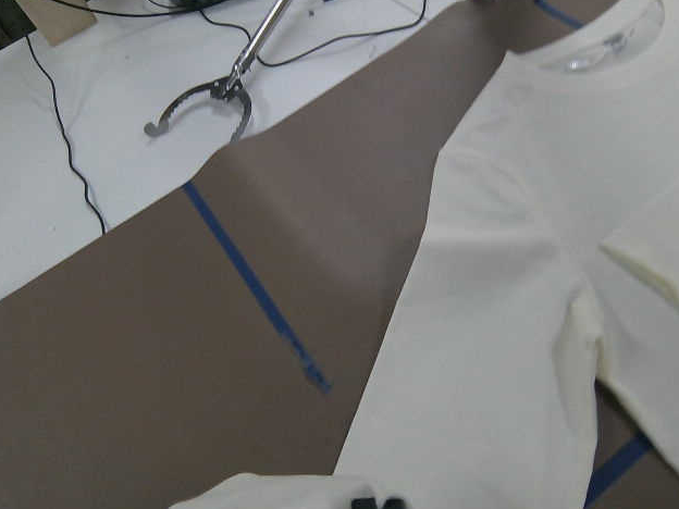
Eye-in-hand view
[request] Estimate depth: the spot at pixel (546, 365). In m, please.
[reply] 0.345 meters.
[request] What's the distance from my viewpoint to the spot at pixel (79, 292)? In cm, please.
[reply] 47.8 centimeters.
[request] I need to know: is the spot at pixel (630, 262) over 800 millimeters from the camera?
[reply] Nope.
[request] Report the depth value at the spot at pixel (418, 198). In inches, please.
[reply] 18.6 inches.
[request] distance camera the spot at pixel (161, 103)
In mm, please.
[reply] 786 millimeters.
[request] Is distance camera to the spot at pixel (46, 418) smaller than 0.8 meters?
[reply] Yep.
